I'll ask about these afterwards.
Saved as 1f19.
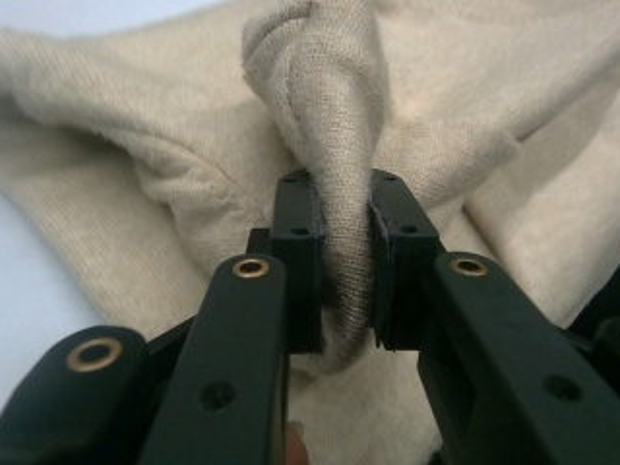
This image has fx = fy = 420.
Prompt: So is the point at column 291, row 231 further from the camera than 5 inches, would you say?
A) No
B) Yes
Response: A

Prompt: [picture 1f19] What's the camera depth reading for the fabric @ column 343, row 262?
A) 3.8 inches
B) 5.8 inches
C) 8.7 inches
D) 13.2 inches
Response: A

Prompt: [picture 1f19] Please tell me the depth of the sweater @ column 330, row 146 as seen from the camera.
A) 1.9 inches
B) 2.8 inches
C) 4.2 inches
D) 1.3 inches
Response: C

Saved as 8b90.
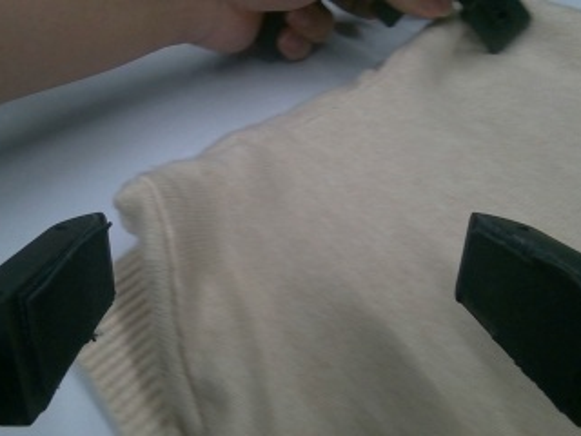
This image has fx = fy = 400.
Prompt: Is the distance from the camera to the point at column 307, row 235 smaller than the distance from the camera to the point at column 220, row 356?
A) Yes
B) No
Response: B

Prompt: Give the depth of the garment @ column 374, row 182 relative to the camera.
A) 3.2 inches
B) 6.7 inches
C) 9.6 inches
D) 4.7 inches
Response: B

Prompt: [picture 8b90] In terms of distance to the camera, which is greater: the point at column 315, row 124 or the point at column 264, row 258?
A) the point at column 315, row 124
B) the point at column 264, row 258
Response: A

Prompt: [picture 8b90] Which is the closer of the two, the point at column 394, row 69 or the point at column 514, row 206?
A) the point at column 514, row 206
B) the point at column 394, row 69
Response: A

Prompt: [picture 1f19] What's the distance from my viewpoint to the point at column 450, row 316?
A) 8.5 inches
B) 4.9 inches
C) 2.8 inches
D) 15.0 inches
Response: C

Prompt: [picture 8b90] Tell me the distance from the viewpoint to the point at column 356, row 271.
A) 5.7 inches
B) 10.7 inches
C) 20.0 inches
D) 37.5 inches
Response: A

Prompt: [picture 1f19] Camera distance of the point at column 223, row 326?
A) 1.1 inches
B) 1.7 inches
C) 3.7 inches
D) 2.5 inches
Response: D

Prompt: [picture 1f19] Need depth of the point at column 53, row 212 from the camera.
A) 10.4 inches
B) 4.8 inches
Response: B

